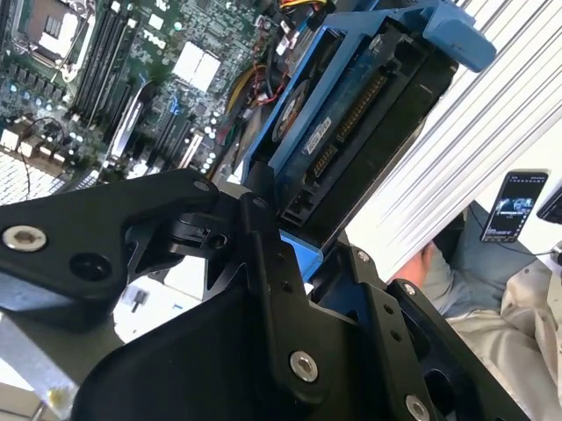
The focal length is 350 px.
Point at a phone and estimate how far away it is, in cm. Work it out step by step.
Position in the image: (513, 206)
Opposite edges: (493, 242), (529, 171)
Span in pixels = sqrt((529 - 493)^2 + (242 - 171)^2) = 80 px
Real span: about 16.5 cm
Depth = focal length * real span / span in pixels = 350 * 16.5 / 80 = 72.2 cm
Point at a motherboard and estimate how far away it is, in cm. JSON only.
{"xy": [133, 78], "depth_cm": 42.4}
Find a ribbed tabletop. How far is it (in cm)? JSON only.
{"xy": [473, 132], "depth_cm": 48.8}
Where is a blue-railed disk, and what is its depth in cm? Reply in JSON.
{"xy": [351, 123], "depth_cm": 11.1}
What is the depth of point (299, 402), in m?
0.06
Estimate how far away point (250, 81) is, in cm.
37.5
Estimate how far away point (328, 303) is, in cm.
11.7
